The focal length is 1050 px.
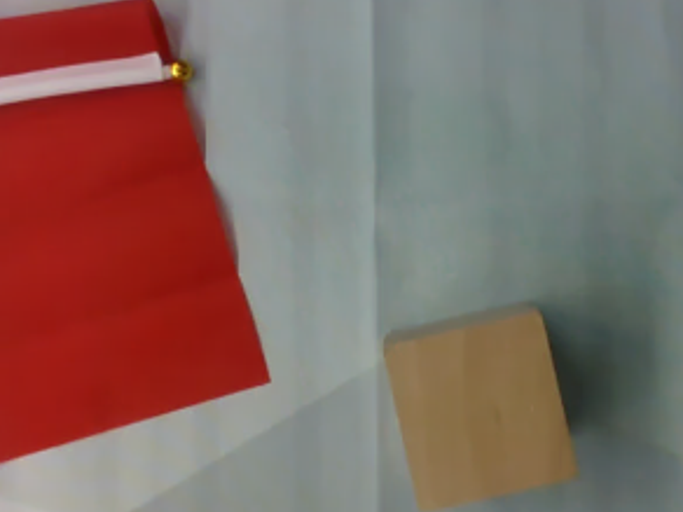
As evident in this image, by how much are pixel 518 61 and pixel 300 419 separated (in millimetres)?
169

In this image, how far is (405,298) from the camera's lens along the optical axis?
1.392ft

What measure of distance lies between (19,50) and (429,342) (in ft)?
0.652

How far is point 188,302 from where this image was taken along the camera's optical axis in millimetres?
427

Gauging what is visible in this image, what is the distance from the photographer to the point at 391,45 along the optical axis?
42.5 centimetres

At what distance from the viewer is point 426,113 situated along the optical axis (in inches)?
16.71

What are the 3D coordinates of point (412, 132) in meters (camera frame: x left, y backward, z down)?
(-0.029, -0.425, -0.050)

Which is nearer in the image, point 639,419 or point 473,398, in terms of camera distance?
point 473,398

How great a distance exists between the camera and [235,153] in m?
0.428

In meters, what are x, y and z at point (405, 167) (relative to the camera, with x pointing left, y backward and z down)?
(-0.026, -0.425, -0.036)

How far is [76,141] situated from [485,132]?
0.535 ft

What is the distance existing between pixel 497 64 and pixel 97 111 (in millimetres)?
161

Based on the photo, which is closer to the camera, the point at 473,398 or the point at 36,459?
the point at 473,398

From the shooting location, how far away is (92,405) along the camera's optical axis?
1.404ft

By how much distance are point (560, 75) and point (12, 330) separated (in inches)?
9.48

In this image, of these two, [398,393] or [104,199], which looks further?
[104,199]

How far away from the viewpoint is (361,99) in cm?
42.6

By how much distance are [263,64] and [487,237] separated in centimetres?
11.4

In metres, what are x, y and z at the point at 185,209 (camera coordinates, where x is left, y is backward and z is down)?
(0.062, -0.427, -0.019)

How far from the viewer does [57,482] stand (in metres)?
0.429

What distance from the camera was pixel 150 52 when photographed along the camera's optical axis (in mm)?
422
